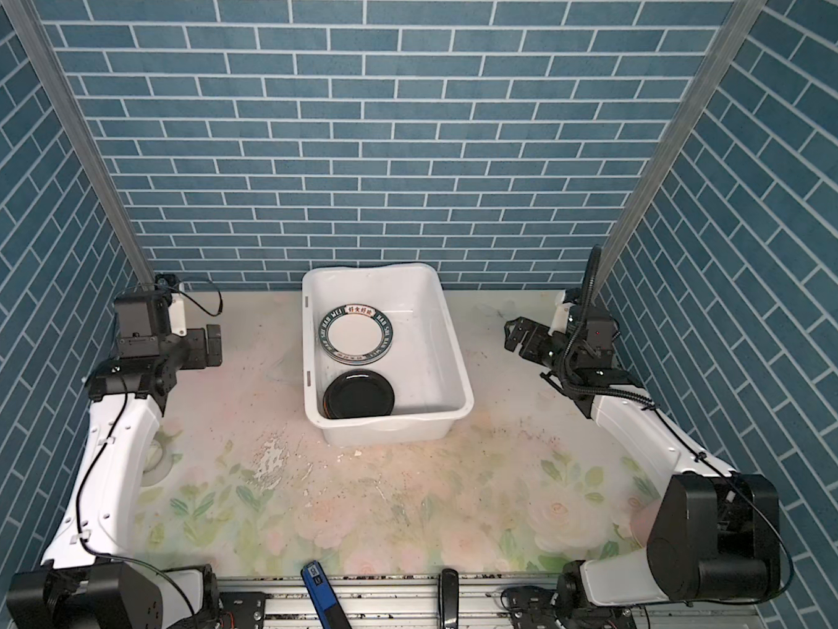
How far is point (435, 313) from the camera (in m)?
1.022
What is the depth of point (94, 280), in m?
0.988
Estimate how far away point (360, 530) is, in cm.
84.5
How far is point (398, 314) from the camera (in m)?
1.171
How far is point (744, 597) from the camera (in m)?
0.441
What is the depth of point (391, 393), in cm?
99.0
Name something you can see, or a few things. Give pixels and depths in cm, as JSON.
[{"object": "green rimmed white plate", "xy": [353, 334], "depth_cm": 111.7}, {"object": "black handheld device", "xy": [448, 582], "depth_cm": 75.0}]
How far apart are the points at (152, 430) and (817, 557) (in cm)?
93.5
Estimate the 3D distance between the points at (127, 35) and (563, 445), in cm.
114.8
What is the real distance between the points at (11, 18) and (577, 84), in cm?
99.6
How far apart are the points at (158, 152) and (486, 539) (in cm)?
101.3
